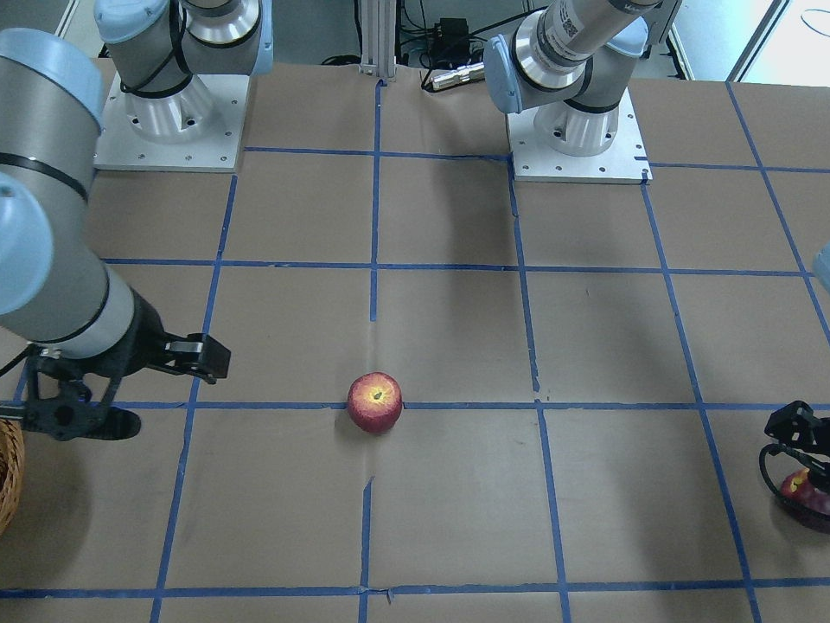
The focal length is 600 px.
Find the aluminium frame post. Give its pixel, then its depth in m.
(378, 19), 1.092 m
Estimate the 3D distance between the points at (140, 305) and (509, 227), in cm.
67.9
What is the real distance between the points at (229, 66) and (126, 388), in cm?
51.8
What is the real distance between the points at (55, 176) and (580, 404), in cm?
70.7
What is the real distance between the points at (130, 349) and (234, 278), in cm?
48.8
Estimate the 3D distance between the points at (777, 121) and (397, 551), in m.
1.08
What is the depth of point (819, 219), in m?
1.06
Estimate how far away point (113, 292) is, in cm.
43.3
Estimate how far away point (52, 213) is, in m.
0.37
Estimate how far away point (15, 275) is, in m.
0.34
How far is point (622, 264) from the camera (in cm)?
99.7
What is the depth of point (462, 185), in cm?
106.4
